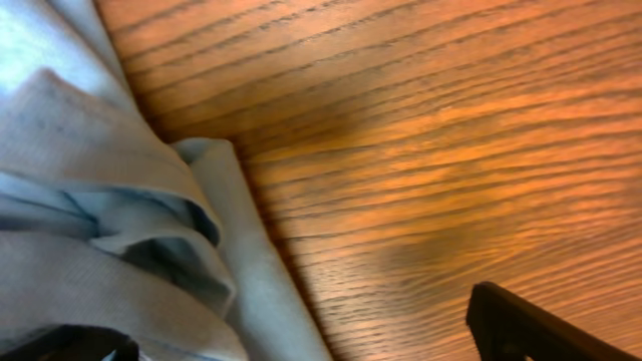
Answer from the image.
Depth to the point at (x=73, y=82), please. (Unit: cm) 11.4
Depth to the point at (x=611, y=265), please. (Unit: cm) 15.7
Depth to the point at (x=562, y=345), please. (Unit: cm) 6.0
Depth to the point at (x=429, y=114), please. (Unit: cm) 13.2
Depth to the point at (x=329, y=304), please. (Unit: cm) 15.0
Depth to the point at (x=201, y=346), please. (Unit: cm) 11.3
